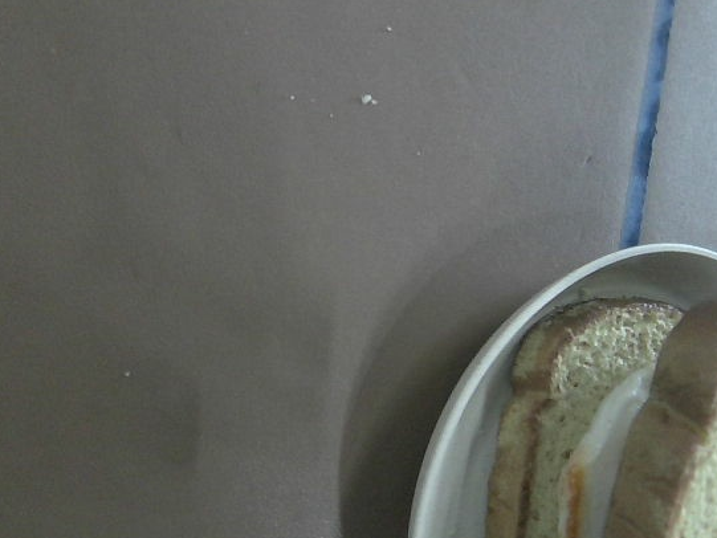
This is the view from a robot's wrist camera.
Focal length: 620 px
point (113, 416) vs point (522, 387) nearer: point (113, 416)
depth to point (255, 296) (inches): 7
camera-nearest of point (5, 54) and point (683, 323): point (5, 54)
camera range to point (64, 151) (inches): 6
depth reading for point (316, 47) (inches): 7
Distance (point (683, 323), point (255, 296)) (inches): 5
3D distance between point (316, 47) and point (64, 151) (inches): 3
